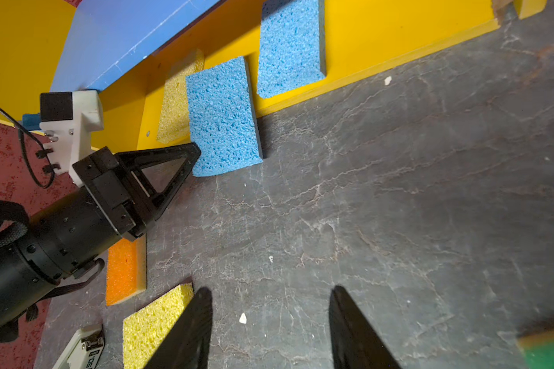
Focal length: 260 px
Sideways and up-down adjustment to point the claw at the blue sponge at (293, 36)?
[A] 1.0 in left, 2.7 in up
[B] 1.0 in right, 2.7 in up
[C] 1.0 in right, 2.7 in down
[D] 1.0 in left, 2.7 in down
B
Sideways and up-down adjustment to point the claw at the yellow sponge at (147, 325)?
[A] 5.4 in right, 8.4 in up
[B] 5.4 in right, 8.4 in down
[C] 5.4 in left, 8.4 in down
[D] 5.4 in left, 8.4 in up
C
Looking at the image, how far left or right of the fingertips is the orange sponge at (126, 254)?
[A] 7.6 in left
[B] 7.6 in right
A
Looking down the gripper's axis, how far ahead of the tips is the yellow sponge at (147, 325)?
[A] 2.4 in
[B] 10.1 in
[C] 4.9 in
C
From the fingertips, how far forward (along the gripper axis) is the blue sponge at (293, 36)?
[A] 9.1 in
[B] 16.6 in
A
